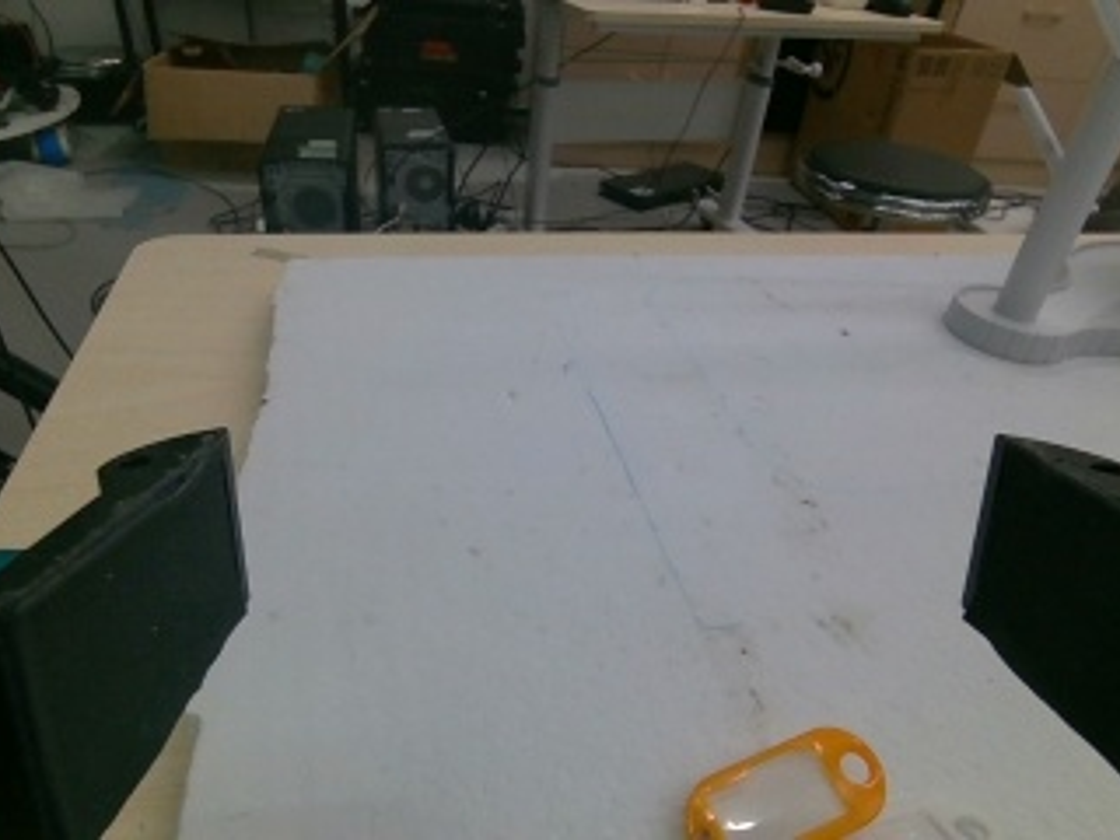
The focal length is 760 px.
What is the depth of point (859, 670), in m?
0.214
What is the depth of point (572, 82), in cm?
240.6
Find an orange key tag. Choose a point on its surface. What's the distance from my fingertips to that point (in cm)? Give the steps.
Where the fingertips would meet: at (593, 470), depth: about 11.4 cm
Orange key tag: at (803, 792), depth: about 17.2 cm
Ahead = object depth - fingertip depth = 17.2 - 11.4 = 5.8 cm
Right of the fingertips: about 5.3 cm
Down from the fingertips: about 7.8 cm
Total distance = sqrt(ahead^2 + right^2 + down^2) = sqrt(5.8^2 + 5.3^2 + 7.8^2) = 11.1 cm
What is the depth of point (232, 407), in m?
0.322
